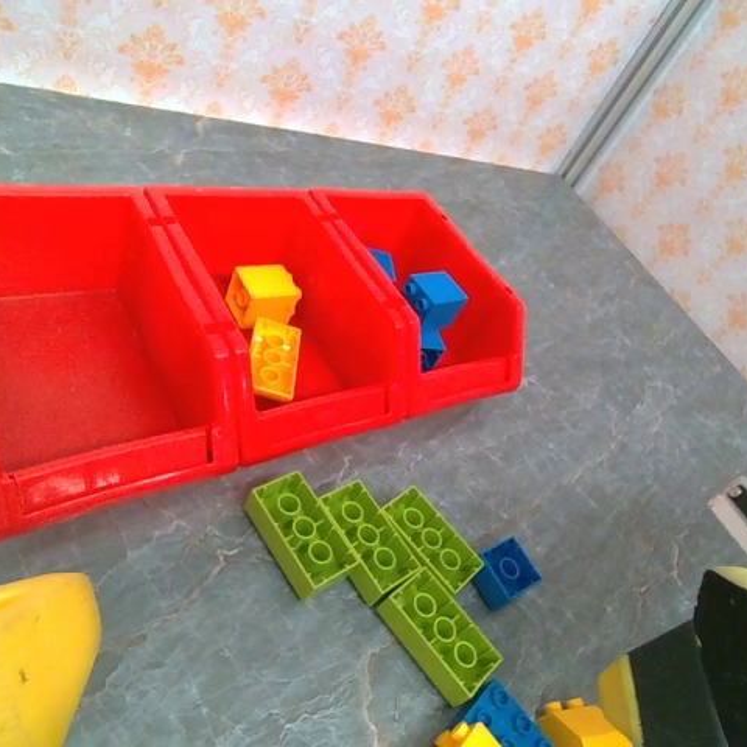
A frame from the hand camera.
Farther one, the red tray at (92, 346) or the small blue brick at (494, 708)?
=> The red tray
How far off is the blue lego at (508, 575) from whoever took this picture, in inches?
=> 14.7 in
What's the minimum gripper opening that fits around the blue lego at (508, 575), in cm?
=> 3.7 cm
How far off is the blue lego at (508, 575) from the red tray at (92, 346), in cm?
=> 29.2 cm
